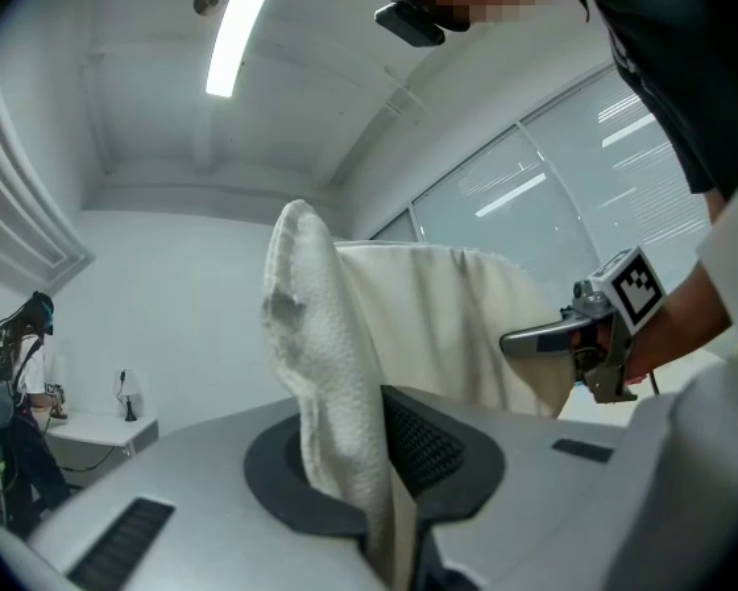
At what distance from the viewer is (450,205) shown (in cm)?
160.3

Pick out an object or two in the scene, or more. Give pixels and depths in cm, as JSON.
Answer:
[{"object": "fluffy cushion", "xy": [322, 360], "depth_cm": 8.6}]

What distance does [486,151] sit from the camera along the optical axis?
129.5cm

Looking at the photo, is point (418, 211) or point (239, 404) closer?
point (239, 404)

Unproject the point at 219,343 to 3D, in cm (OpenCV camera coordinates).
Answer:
(-133.8, 44.1, 152.0)

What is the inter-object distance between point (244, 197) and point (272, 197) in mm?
379

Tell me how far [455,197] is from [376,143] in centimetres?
168.7

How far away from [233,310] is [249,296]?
0.209 meters

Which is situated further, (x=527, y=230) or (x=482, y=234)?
(x=482, y=234)

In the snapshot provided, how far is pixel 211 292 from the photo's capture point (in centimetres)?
159.3

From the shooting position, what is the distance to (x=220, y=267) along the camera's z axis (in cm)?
169.9

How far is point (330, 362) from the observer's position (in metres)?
0.086

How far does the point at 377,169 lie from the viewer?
7.779 feet

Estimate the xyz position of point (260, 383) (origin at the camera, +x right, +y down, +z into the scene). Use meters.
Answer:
(-0.994, 0.811, 1.618)

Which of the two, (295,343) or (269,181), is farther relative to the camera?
(269,181)

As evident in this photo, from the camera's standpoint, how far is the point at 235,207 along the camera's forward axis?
2.091 metres

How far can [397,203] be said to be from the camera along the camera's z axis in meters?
2.101

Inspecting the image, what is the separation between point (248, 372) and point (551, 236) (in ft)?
8.582
